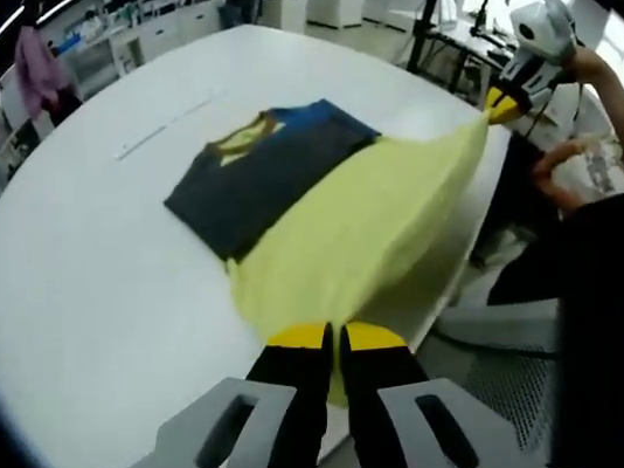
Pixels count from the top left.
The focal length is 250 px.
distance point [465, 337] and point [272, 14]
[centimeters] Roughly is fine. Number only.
310

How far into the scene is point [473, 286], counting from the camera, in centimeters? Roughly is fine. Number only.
30

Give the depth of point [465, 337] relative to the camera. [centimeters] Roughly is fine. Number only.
20

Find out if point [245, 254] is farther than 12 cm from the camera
Yes.

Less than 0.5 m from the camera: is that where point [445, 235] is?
Yes.

